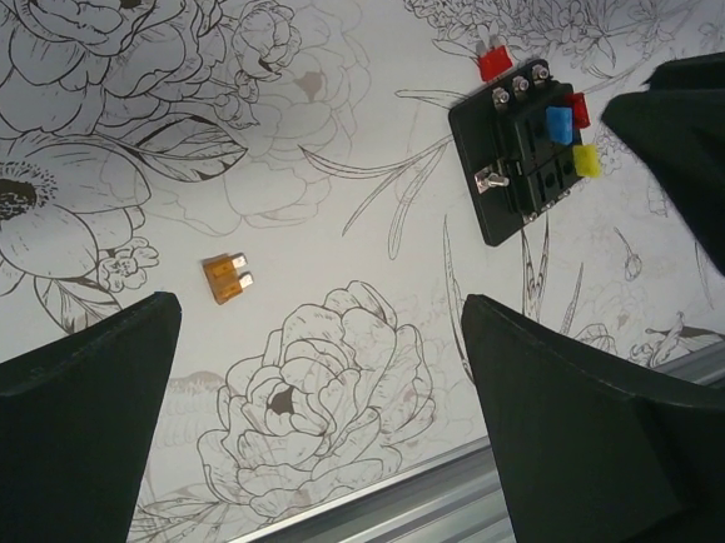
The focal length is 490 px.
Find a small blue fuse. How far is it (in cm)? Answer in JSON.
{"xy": [559, 116], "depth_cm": 25.1}
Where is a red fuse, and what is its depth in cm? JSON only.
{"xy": [495, 61], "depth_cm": 25.5}
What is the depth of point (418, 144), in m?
0.249
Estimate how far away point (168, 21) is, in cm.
18.5
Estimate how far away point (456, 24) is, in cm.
24.2
